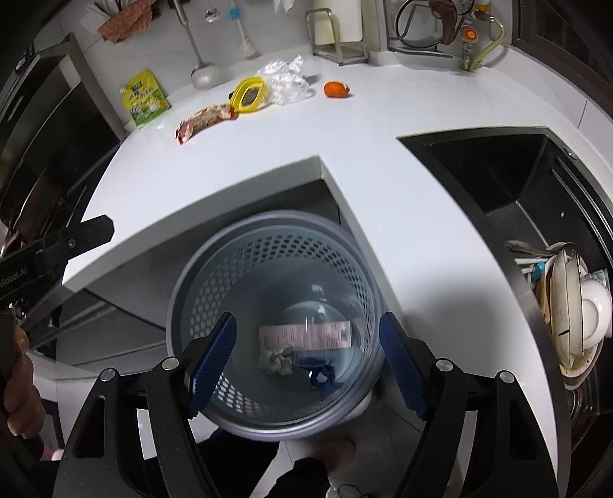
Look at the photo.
- the crumpled paper wad at (x=278, y=360) camera range: 41 cm.
- the point at (x=135, y=155) depth value: 39 cm.
- measured depth of the point at (x=168, y=104): 52 cm.
- nearer item, the grey perforated waste basket at (x=268, y=261) vs the pink printed label at (x=307, y=337): The grey perforated waste basket.
- measured depth of the point at (x=230, y=248): 31 cm.
- 3D dist the grey perforated waste basket at (x=268, y=261) to the pink printed label at (x=307, y=337): 18 cm.
- the dark sink at (x=498, y=172) observed depth: 29 cm.
- the point at (x=505, y=266) depth from viewpoint: 14 cm.
